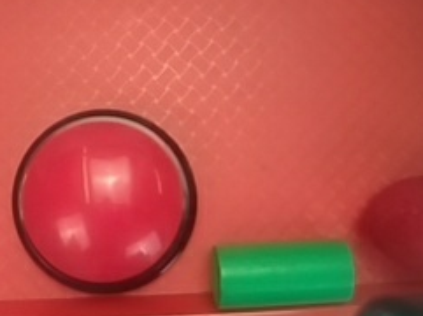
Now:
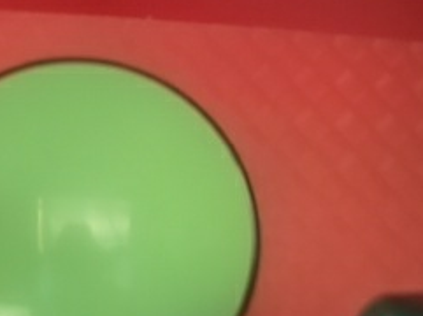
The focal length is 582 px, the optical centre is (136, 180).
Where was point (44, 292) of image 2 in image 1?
out of view
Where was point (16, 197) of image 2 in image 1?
out of view
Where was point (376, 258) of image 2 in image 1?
out of view
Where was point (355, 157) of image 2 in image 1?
out of view
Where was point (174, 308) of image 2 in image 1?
out of view
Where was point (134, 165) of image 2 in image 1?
out of view
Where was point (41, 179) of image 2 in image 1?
out of view
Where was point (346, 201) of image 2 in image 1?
out of view
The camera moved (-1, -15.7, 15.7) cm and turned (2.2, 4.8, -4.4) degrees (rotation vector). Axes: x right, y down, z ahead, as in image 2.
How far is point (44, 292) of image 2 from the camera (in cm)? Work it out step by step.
In image 1: out of view, so can't triangulate
Estimated depth ≈ 11.4 cm
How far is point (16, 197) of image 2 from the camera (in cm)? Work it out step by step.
In image 1: out of view, so can't triangulate
Estimated depth ≈ 11.6 cm
